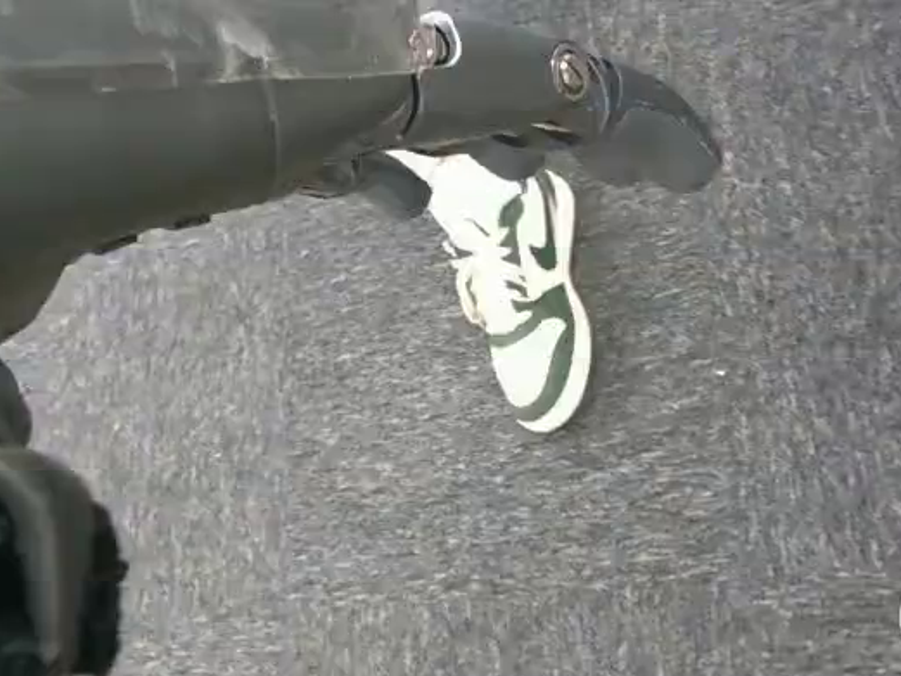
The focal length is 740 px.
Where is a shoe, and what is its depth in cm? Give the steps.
Pixel: (507, 220)
Edge pixels: (460, 297), (570, 247)
Span in the image = sqrt((570 - 460)^2 + (297 - 247)^2) = 121 px
True span ≈ 10.3 cm
Depth = focal length * true span / span in the image = 740 * 10.3 / 121 = 63.0 cm
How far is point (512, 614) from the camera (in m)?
0.62
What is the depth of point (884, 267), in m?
0.53
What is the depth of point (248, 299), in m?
0.85
